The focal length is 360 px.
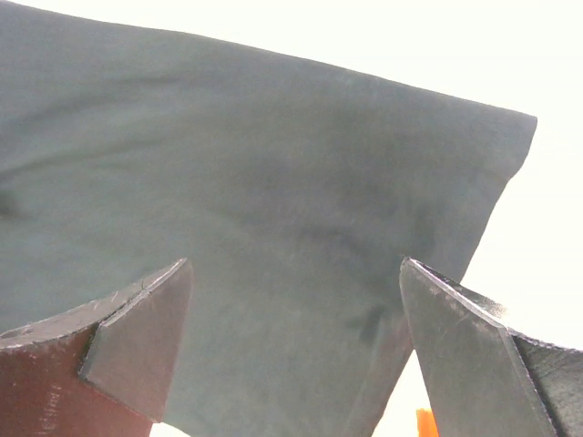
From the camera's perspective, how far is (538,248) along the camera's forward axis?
206 mm

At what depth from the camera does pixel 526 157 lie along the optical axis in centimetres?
19.2

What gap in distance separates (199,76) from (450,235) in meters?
0.178

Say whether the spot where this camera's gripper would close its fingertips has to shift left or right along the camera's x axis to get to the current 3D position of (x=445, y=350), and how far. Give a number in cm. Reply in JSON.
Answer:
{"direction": "right", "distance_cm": 4.4}

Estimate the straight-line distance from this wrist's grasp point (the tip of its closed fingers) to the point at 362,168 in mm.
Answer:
89

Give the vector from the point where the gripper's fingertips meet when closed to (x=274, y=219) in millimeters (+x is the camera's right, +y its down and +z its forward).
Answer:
(-14, -21, 84)

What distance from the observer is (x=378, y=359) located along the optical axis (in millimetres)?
253

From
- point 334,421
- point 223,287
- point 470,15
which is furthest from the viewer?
point 334,421

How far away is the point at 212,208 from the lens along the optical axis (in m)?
0.240

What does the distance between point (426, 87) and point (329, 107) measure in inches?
2.10

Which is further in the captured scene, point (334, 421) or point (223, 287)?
point (334, 421)

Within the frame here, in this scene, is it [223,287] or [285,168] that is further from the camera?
[223,287]

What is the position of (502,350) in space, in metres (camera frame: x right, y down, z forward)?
(0.043, 0.027, 0.075)

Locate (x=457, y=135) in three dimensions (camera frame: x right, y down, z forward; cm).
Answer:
(8.7, -4.9, 19.5)

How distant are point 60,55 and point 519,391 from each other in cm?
28.8

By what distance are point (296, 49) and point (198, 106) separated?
6.9cm

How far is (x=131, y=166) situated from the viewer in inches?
9.51

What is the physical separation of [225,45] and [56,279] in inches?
9.11

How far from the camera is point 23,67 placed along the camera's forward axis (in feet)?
0.771

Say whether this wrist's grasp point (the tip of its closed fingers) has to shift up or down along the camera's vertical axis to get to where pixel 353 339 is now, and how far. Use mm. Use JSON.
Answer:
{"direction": "down", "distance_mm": 63}

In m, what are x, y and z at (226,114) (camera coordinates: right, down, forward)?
(-0.044, -0.067, 0.217)

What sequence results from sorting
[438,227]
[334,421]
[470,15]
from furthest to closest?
[334,421], [438,227], [470,15]

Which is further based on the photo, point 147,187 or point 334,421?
point 334,421

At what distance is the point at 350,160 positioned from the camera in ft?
0.695

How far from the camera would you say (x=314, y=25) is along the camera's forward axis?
0.192m

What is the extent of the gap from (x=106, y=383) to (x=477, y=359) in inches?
3.46

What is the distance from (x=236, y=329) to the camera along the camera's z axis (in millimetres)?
270
